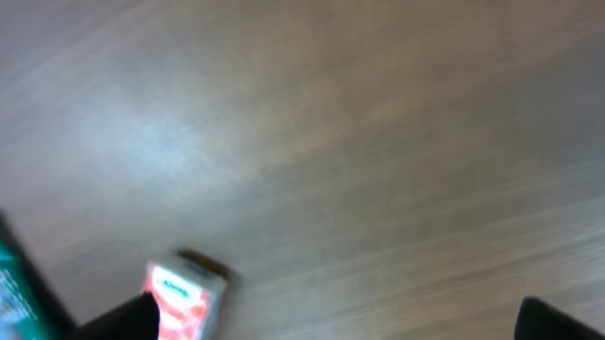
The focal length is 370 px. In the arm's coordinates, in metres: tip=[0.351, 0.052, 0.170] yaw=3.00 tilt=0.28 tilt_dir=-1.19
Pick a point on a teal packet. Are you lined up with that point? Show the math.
Teal packet: at (22, 317)
Going straight down, the gripper lands at: (373, 183)
Gap right in the image ≈ -0.305 m
Gap up in the image ≈ -0.129 m
Image right, in the arm's axes = (cos(yaw), sin(yaw)) = (cos(3.00), sin(3.00)) = (-0.990, 0.141)
Image up, in the arm's axes = (-sin(yaw), cos(yaw)) = (-0.141, -0.990)
Move = gap right * image right + gap up * image up = -0.305 * (-0.990, 0.141) + (-0.129) * (-0.141, -0.990) = (0.320, 0.085) m
New position = tip + move = (0.351, 0.052) + (0.320, 0.085) = (0.671, 0.137) m
Length of the move = sqrt(0.320^2 + 0.085^2) = 0.331 m
Lined up (within 0.02 m)? 0.331 >= 0.02, so no
